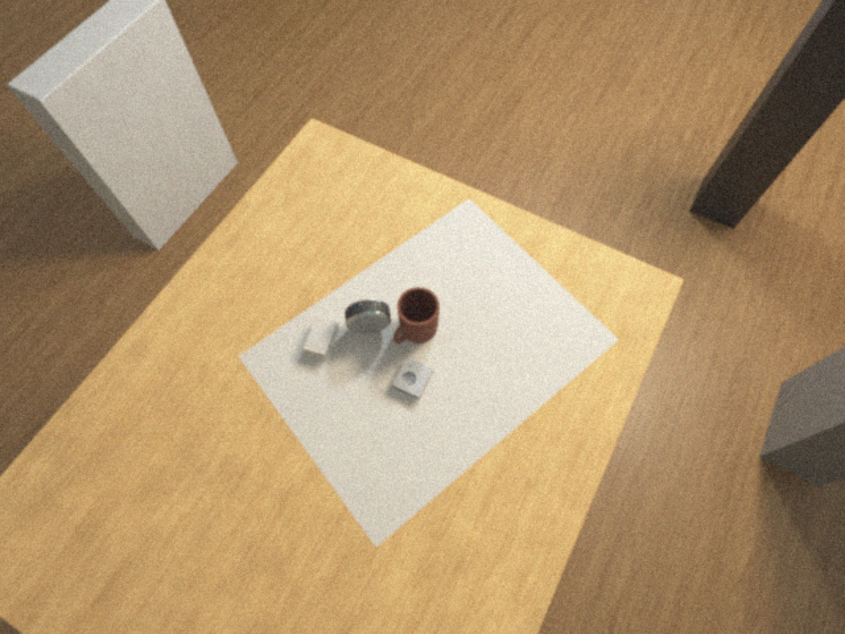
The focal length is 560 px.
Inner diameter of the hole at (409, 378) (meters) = 0.03
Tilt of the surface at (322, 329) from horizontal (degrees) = 0
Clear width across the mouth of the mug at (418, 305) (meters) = 0.07
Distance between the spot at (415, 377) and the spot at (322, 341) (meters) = 0.18
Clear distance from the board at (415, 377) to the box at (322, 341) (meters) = 0.14
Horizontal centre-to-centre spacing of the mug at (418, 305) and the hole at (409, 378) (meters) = 0.11
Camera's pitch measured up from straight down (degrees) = 26
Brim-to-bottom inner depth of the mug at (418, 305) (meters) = 0.09
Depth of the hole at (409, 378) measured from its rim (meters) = 0.01
